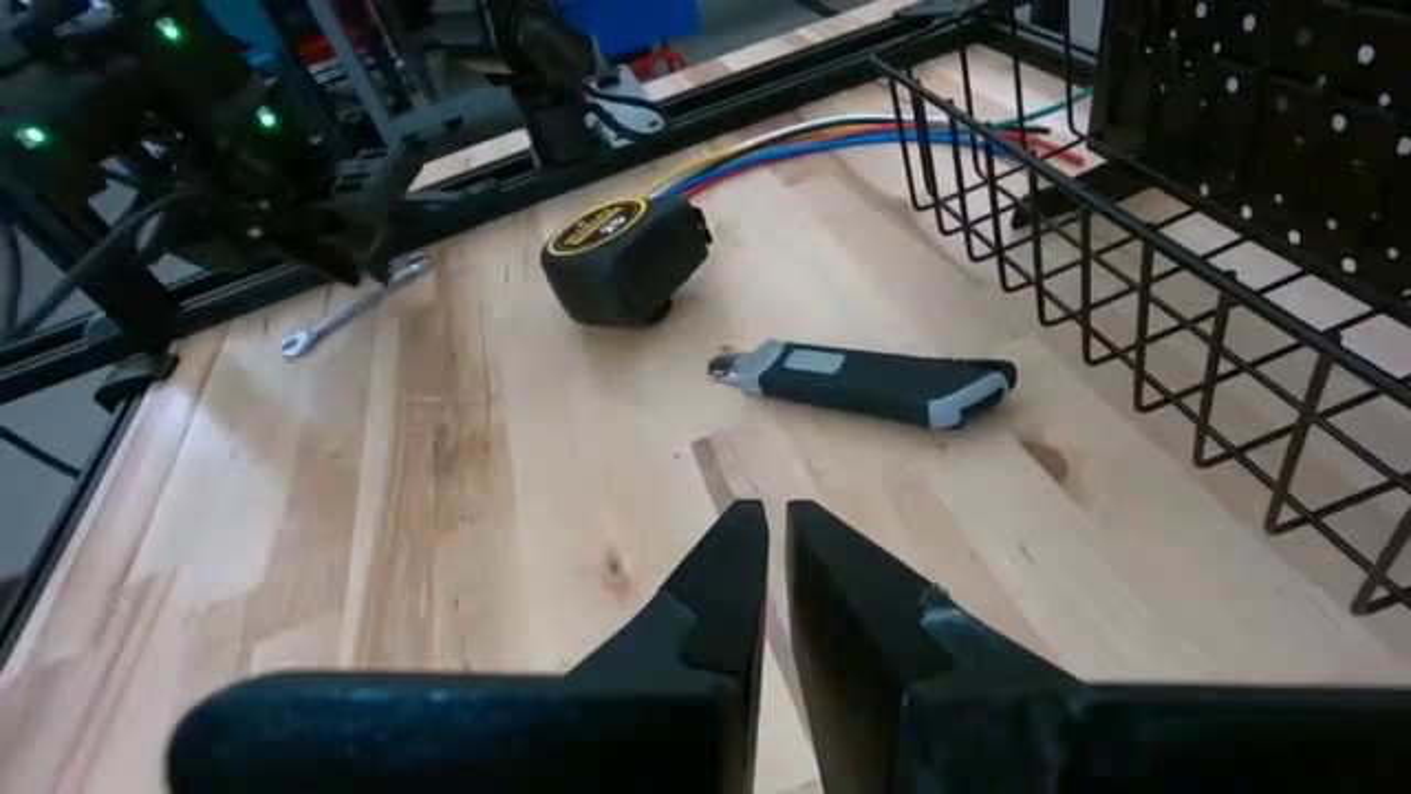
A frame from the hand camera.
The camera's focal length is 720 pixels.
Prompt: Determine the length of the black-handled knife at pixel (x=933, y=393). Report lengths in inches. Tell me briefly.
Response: About 5.8 inches, I think.

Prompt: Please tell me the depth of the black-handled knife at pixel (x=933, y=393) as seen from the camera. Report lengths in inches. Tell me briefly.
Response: 12.1 inches.

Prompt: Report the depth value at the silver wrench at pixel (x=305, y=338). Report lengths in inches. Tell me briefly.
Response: Around 20.2 inches.

